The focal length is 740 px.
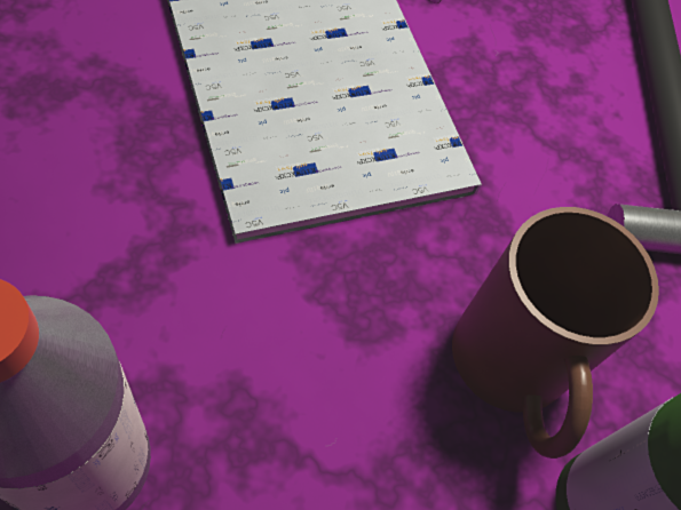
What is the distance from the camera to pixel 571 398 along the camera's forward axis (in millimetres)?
323

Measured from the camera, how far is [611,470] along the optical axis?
0.326 meters

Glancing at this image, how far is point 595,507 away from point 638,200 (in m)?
0.222

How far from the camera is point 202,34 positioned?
49.0 centimetres

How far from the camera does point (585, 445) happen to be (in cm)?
40.0

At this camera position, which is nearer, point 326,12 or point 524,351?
point 524,351

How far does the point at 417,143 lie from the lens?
46.9 centimetres

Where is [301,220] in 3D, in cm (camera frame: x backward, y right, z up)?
(-43.2, -2.3, 2.0)

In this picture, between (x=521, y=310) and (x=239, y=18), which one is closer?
(x=521, y=310)

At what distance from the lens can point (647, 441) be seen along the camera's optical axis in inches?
11.82

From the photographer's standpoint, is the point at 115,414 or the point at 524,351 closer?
the point at 115,414

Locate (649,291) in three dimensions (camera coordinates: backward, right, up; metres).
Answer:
(-0.337, 0.140, -0.016)

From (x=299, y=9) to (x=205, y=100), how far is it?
0.103m

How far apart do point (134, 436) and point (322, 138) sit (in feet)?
0.736

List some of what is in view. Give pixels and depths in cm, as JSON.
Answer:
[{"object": "mug", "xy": [572, 292], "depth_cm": 40.0}]

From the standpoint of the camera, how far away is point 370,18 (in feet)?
1.695

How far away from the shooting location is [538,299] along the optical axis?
0.424m

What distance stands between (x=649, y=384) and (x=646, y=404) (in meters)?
0.012
